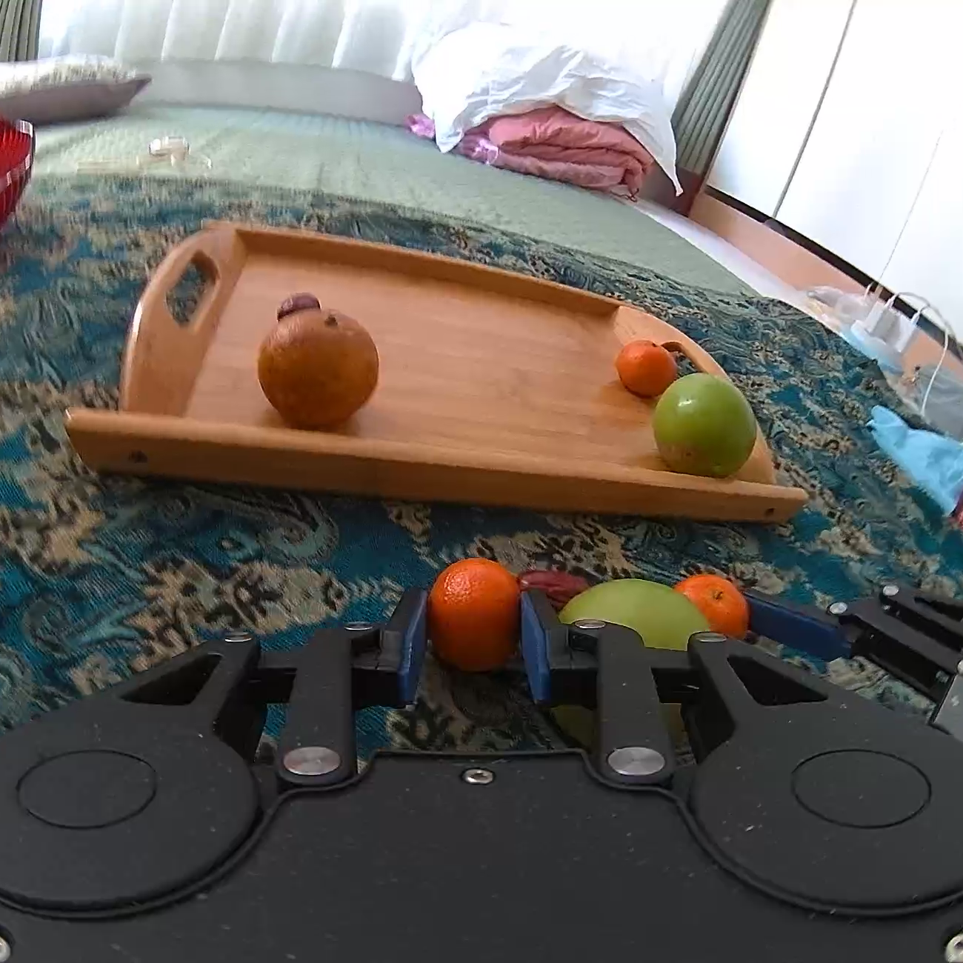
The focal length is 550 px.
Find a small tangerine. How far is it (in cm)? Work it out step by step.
Position in the image: (645, 366)
Edge pixels: (645, 400), (650, 340)
Size in the image = sqrt((650 - 645)**2 + (400 - 340)**2) = 60 px
Actual size ~ 4.1 cm
Distance from the camera = focal length * actual size / size in the image = 550 * 4.1 / 60 = 37.6 cm
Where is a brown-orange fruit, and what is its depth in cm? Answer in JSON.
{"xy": [318, 367], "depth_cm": 21.1}
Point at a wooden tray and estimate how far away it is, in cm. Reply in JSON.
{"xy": [481, 355], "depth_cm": 33.7}
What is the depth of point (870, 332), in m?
0.790
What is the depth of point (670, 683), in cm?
9.2
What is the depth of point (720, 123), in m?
1.432
